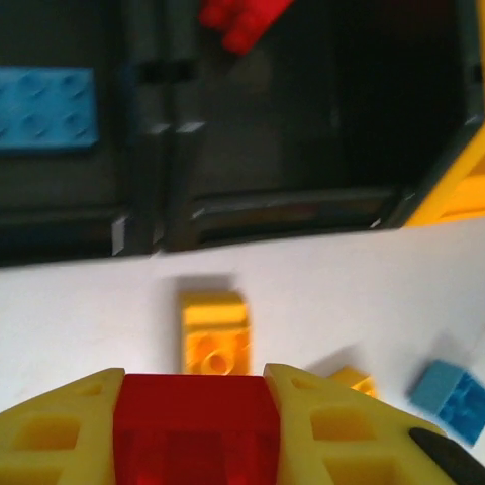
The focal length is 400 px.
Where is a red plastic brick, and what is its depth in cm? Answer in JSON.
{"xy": [205, 429], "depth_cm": 7.0}
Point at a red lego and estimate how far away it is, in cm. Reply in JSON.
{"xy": [244, 20], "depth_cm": 17.6}
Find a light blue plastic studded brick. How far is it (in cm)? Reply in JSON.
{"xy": [448, 393], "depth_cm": 21.0}
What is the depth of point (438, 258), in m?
0.23
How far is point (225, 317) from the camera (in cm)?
18.3
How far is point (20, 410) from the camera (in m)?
0.07
